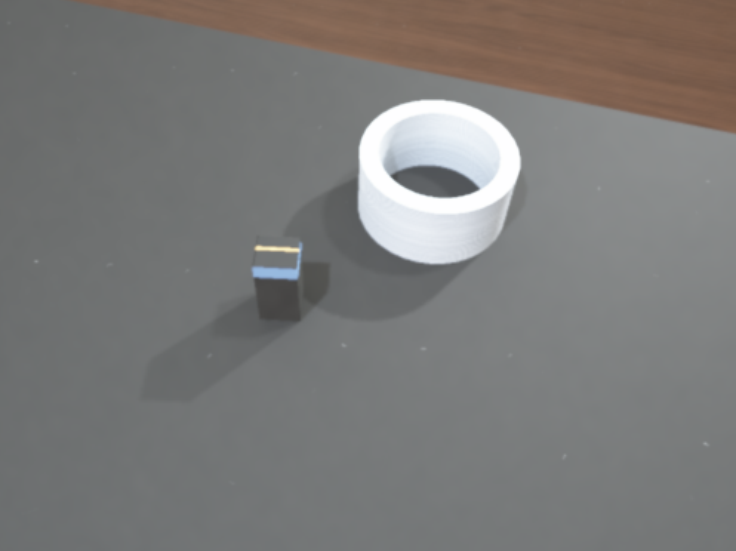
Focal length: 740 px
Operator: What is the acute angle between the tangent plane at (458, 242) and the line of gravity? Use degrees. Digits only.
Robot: 0
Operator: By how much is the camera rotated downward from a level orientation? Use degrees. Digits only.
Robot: 54
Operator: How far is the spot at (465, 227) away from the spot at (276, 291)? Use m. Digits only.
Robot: 0.119
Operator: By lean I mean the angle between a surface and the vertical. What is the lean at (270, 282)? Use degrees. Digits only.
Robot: 0
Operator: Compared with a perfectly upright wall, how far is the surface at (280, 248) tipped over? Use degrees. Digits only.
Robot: 90
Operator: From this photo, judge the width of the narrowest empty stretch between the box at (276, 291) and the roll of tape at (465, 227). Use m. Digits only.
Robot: 0.060
